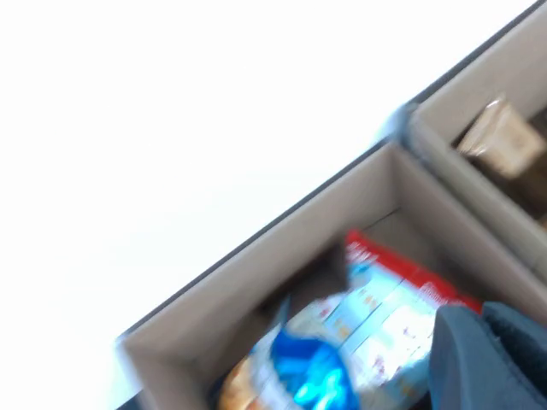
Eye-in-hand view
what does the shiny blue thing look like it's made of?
It looks like shiny foil or plastic film.

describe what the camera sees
A blurry, tilted view of two open bins beside a bright white area, one holding packaged items including a shiny blue one and the other a brown item, with a dark gripper part at the lower right.

Quick sanity check: the spot @ 255,256 more than 0.93 meters out from the camera? (Y/N)
N

Camera distance of point 543,196 in meters?
around 0.537 meters

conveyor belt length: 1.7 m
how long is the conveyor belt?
The conveyor belt is 1.7 m long.

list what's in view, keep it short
two open bins, packaged items, brown item, dark gripper part, white surface

